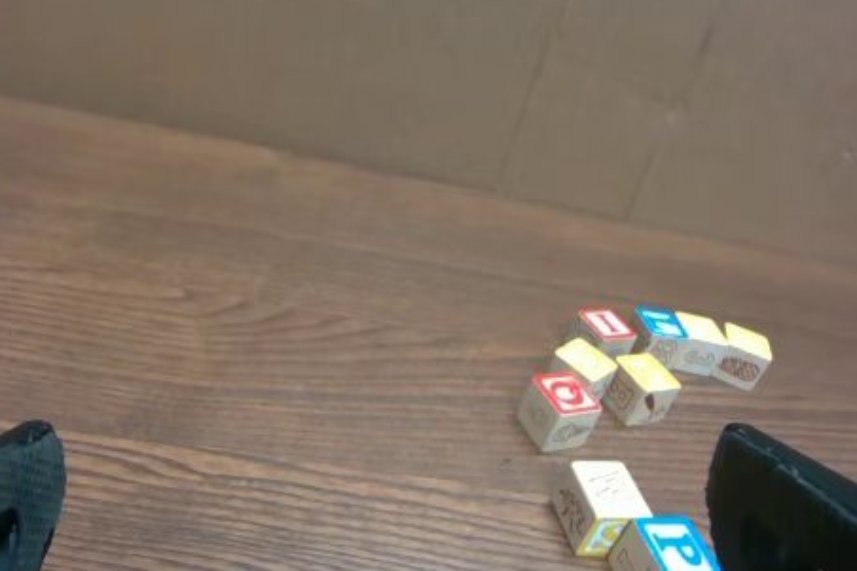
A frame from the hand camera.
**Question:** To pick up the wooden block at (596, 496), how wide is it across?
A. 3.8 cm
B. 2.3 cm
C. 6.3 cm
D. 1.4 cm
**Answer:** A

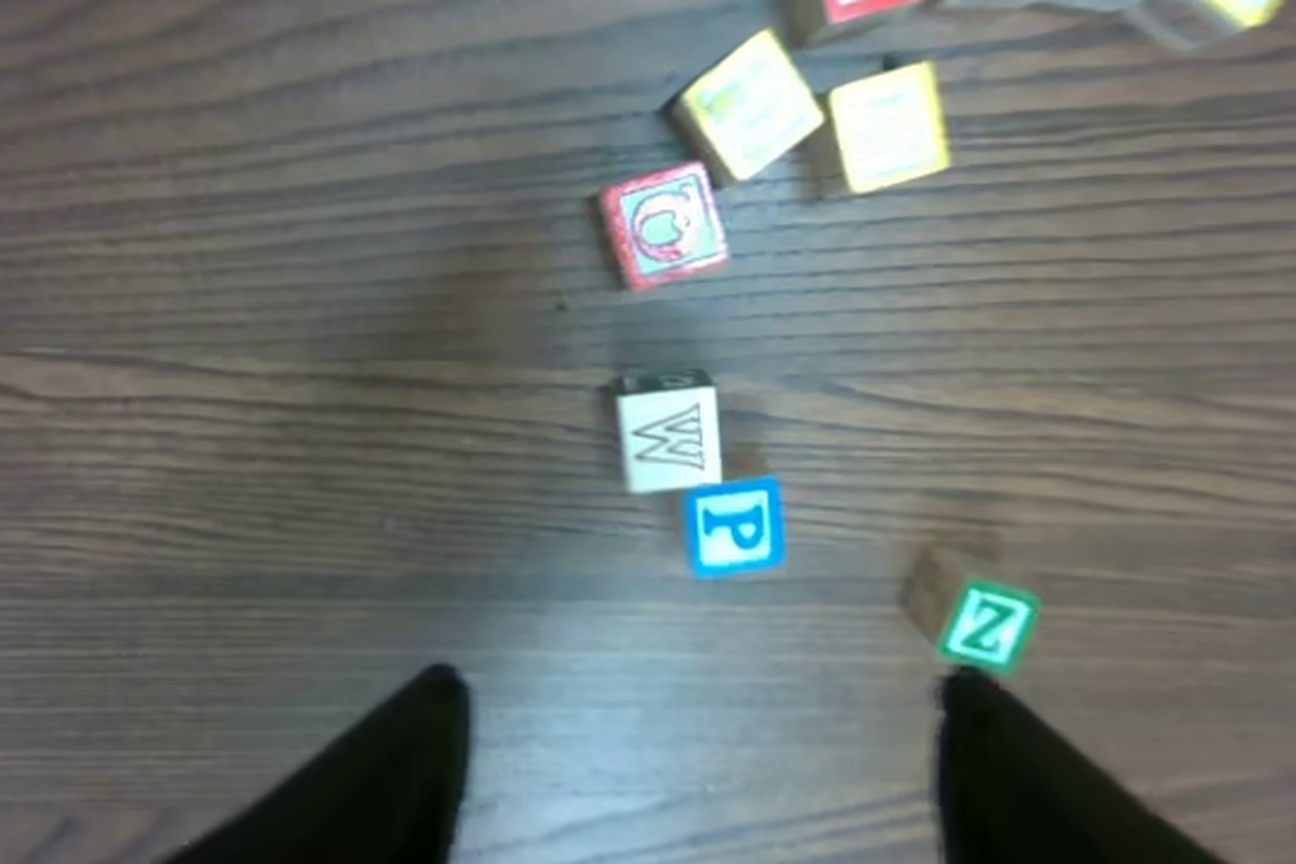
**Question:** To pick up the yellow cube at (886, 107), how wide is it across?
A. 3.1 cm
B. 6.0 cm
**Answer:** A

